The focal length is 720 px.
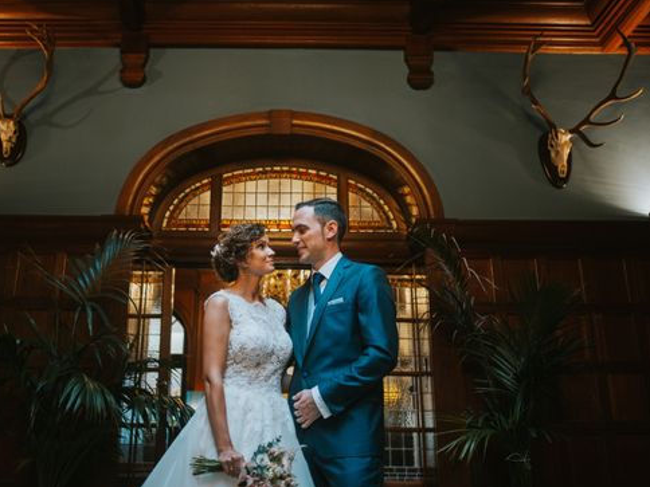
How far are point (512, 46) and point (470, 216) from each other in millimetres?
1487

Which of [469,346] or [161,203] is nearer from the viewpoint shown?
[469,346]

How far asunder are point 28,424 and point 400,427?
7.85ft

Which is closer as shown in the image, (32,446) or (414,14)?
(32,446)

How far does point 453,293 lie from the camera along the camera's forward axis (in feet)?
14.9

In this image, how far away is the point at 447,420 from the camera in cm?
435

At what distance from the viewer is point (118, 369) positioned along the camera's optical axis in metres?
4.15

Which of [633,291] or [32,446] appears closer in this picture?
[32,446]

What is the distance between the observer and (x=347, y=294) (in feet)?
9.58

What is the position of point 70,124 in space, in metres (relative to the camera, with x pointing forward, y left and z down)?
(5.25, 1.89, -0.89)

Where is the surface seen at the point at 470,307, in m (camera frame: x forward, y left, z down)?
(4.49, -0.90, 0.40)

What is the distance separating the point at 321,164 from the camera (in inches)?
226

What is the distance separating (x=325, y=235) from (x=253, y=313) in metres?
0.48

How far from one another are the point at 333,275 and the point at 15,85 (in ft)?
11.8

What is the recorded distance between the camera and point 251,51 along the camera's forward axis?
5.56 m

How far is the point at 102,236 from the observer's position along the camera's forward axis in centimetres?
494

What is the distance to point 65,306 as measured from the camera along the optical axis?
4803 millimetres

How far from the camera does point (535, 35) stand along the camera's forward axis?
5.61 metres

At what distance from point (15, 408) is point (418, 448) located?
2.63 meters

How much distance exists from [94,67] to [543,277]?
3667mm

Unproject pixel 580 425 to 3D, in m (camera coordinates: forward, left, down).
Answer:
(4.80, -1.66, 1.19)
